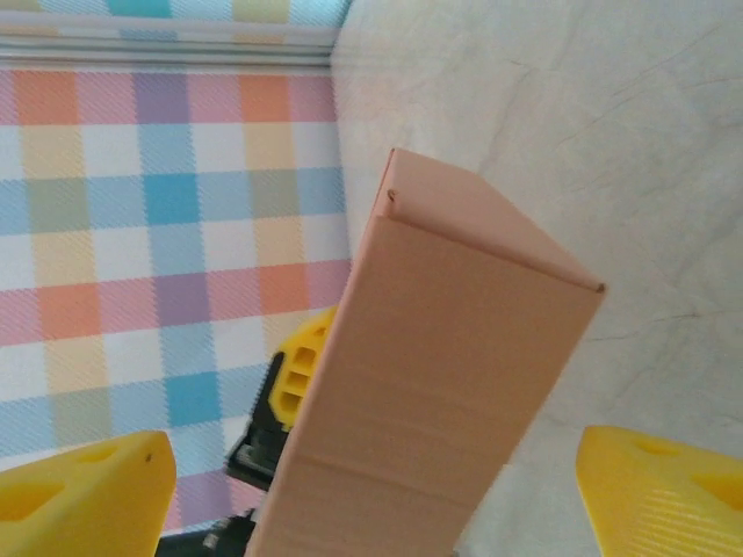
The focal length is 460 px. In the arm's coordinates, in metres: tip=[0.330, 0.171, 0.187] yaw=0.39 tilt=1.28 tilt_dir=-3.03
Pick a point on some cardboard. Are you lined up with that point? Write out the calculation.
Cardboard: at (466, 312)
Where the gripper would land if it went straight down: right of the picture
Gap right in the picture ~ -0.004 m
Gap up in the picture ~ 0.027 m
Picture right, in the arm's axes = (cos(yaw), sin(yaw)) = (cos(0.39), sin(0.39)) = (0.925, 0.380)
Picture up, in the arm's axes = (-sin(yaw), cos(yaw)) = (-0.380, 0.925)
Move = gap right * picture right + gap up * picture up = -0.004 * (0.925, 0.380) + 0.027 * (-0.380, 0.925) = (-0.014, 0.023) m
New position = tip + move = (0.330, 0.171) + (-0.014, 0.023) = (0.316, 0.194) m
Distance to move = sqrt((-0.014)**2 + 0.023**2) = 0.027 m
Lined up (within 0.02 m)? 0.027 >= 0.02, so no
